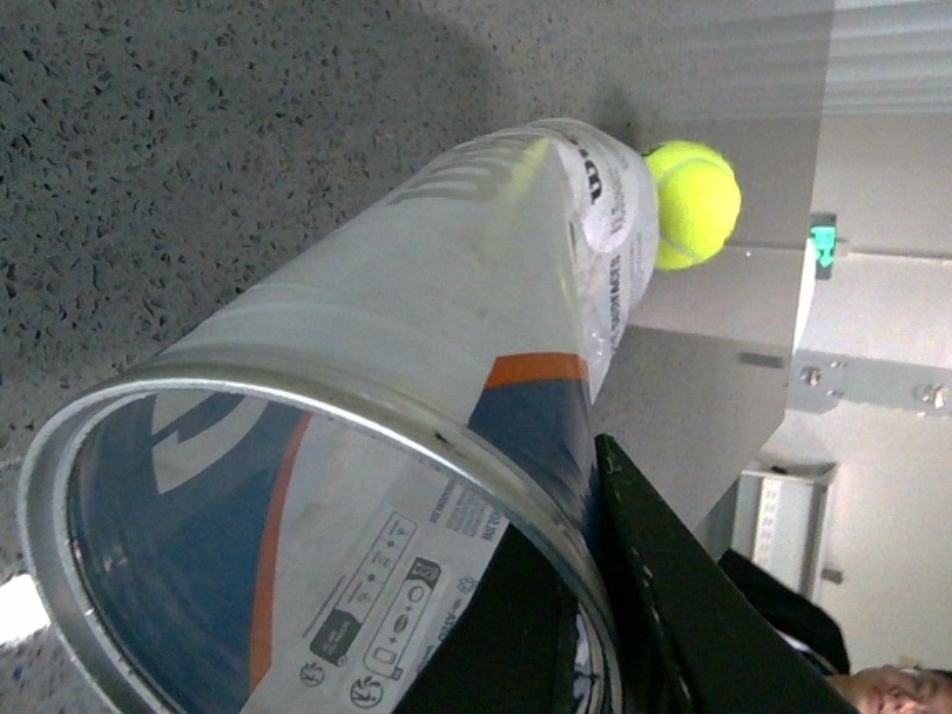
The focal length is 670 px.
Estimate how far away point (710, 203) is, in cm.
32.9
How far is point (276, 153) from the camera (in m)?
0.176
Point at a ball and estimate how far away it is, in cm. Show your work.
Location: (698, 191)
Endpoints: (689, 143), (702, 261)
Apparent size = √((702 - 689)² + (261 - 143)²) = 119 px
Physical size ≈ 6.1 cm
Depth = focal length · physical size / apparent size = 670 · 6.1 / 119 = 34.3 cm
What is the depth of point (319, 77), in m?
0.185
